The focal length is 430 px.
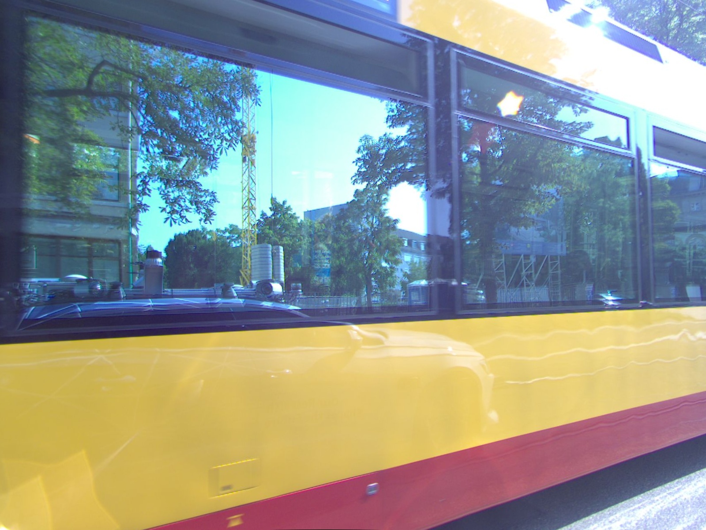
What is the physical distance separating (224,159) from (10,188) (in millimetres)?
689

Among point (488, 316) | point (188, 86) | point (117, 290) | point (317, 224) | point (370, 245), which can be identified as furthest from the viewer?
point (317, 224)

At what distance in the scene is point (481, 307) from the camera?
222 centimetres

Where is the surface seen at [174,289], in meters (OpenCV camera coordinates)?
(-1.61, 0.21, 3.83)

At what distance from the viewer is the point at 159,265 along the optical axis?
12.4ft

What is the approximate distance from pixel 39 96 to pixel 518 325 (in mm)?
2319

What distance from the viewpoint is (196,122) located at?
1463 millimetres

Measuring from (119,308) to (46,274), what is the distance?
258 centimetres

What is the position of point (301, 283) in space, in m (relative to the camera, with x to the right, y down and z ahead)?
(-0.30, 0.10, 2.48)

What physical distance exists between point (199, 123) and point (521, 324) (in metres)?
1.89

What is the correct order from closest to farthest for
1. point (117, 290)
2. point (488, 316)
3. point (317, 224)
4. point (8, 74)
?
1. point (8, 74)
2. point (488, 316)
3. point (117, 290)
4. point (317, 224)

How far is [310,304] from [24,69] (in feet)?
4.93

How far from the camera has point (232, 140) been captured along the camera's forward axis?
5.46 ft

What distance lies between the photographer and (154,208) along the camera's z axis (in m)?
3.73

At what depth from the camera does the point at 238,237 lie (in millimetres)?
1524

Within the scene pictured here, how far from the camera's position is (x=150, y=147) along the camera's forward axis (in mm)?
3755

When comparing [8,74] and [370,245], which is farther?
[370,245]

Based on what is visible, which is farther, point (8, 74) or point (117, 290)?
point (117, 290)

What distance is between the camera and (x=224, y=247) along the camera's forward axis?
5.26ft

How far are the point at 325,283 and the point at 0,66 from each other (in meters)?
1.42

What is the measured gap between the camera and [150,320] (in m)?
3.71

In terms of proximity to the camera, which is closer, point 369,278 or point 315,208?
point 369,278

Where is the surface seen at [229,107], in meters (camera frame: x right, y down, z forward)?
(-0.47, -0.57, 1.62)
